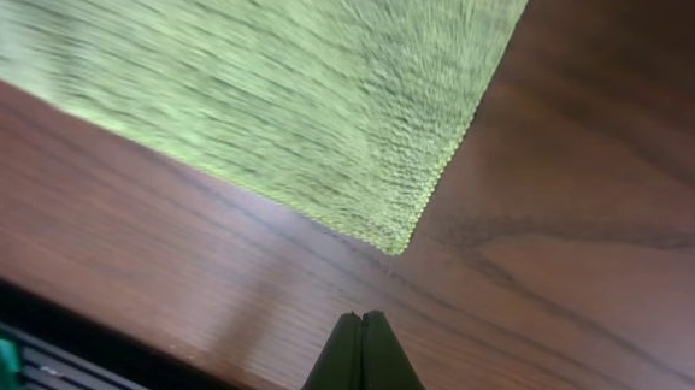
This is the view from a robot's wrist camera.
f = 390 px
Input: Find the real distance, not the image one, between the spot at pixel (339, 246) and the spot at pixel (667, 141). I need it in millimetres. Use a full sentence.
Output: The segment joining the spot at pixel (339, 246) and the spot at pixel (667, 141) has a length of 119 mm.
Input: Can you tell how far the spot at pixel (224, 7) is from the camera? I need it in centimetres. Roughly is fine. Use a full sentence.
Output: Relative to the camera, the spot at pixel (224, 7) sits at a depth of 13 cm.
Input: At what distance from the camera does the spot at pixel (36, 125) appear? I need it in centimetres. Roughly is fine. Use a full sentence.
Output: The spot at pixel (36, 125) has a depth from the camera of 17 cm.
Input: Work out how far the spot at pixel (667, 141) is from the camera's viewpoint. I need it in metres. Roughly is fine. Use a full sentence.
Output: Measured from the camera, the spot at pixel (667, 141) is 0.12 m away.
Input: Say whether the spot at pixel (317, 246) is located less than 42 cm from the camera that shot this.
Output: Yep.
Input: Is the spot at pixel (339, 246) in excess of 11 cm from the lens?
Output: Yep.
